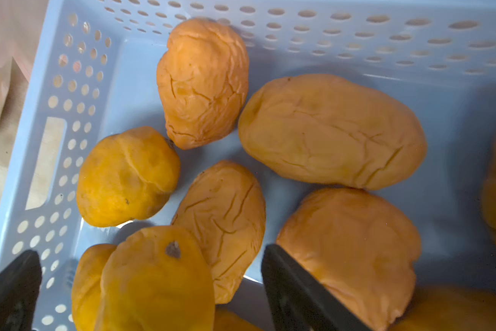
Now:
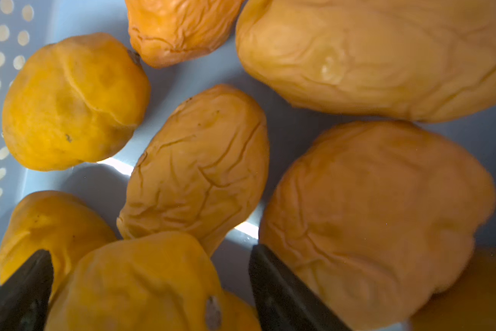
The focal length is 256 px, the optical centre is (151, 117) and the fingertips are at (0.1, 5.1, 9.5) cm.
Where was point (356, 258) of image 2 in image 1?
[331, 285]
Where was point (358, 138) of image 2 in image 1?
[325, 200]
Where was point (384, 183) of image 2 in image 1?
[342, 231]
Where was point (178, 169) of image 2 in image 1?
[200, 222]
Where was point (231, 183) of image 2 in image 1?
[236, 230]
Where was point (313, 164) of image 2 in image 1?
[299, 219]
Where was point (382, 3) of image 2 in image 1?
[322, 117]
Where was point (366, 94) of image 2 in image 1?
[322, 171]
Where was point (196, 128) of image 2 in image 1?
[209, 193]
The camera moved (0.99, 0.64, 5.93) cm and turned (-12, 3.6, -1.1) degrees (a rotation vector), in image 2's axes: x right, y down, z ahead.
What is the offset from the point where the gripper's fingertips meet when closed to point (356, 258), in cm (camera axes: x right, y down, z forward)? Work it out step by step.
Same point in image 1: (331, 285)
Lens distortion: small
Corrected for the turn = (331, 285) rotated by (12, -3.6, 1.1) degrees = (289, 215)
Shift in x = 289 − 356 = -67 px
Pixels from centre = 289 − 151 = 138 px
Depth = (focal length × move right − pixels from centre × move ahead) / shift = (256 × 0.99 − 138 × 5.93) / (-67) = (253.44 − 818.34) / (-67) = -564.9 / (-67) = 8.4 cm
Right of the camera ≈ 6.8 cm
Down from the camera ≈ 4.3 cm
Offset = (right, down, depth) − fingertips = (6.8, 4.3, 8.4) − (0.1, 5.1, 9.5) = (6.7, -0.8, -1.1) cm
Between the fingers? no
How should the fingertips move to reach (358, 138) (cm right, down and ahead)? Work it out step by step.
Same point in image 1: (325, 200)
Lens distortion: small
Corrected for the turn = (325, 200) rotated by (12, -3.6, 1.1) degrees = (295, 145)
Shift in x = 295 − 358 = -63 px
Pixels from centre = 295 − 151 = 144 px
Depth = (focal length × move right − pixels from centre × move ahead) / shift = (256 × 0.99 − 144 × 5.93) / (-63) = (253.44 − 853.92) / (-63) = -600.48 / (-63) = 9.5 cm
Right of the camera = (x − centre x) × depth / focal length = (358 − 151) × 9.5 / 256 = 7.7 cm
Down from the camera = (y − centre y) × depth / focal length = (138 − 117) × 9.5 / 256 = 0.8 cm
Offset = (right, down, depth) − fingertips = (7.7, 0.8, 9.5) − (0.1, 5.1, 9.5) = (7.6, -4.3, 0.0) cm
Between the fingers? no
